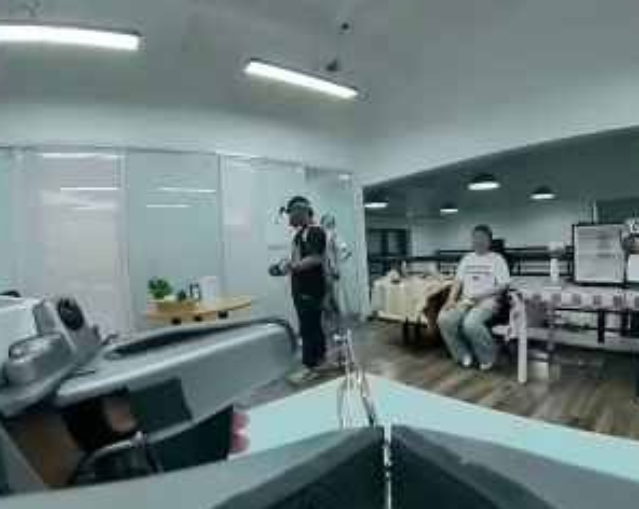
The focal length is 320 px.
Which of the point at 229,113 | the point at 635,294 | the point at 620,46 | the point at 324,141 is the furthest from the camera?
the point at 324,141

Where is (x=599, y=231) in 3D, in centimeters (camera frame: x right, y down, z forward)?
(198.5, -19.1, 181.3)

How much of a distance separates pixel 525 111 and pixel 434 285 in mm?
2075

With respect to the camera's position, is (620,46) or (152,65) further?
(152,65)

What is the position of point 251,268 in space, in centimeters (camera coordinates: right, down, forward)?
(-82.0, 16.5, 396.8)

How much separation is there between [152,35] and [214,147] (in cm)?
143.8

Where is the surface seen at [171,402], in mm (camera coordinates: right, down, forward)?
(-62, 59, 124)

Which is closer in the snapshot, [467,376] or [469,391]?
[469,391]

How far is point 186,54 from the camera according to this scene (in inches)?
140.09

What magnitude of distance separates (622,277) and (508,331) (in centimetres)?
91.2

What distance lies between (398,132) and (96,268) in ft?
12.963

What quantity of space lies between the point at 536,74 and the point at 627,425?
322.2 cm

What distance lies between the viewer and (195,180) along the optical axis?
3.667 meters

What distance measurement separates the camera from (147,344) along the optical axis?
0.592ft

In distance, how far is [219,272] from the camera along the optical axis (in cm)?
375.1

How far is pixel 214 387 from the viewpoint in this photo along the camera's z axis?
0.134 meters

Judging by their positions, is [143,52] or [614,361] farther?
[143,52]

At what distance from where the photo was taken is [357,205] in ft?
15.773

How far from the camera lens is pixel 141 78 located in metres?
3.337

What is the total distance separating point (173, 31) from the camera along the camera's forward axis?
3129mm

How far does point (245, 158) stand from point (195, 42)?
57.60 inches

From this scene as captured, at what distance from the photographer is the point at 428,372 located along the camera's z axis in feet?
8.107

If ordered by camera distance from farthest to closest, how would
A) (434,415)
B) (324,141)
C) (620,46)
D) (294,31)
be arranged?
(324,141)
(294,31)
(620,46)
(434,415)
